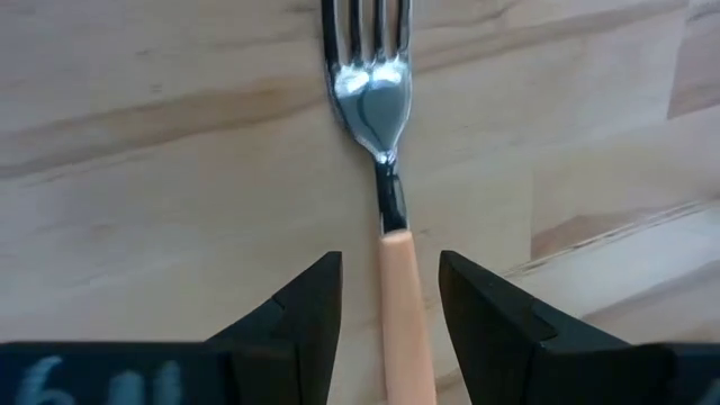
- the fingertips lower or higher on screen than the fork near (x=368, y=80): lower
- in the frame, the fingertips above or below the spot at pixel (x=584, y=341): above
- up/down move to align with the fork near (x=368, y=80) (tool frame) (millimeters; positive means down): -54
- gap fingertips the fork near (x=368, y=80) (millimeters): 55
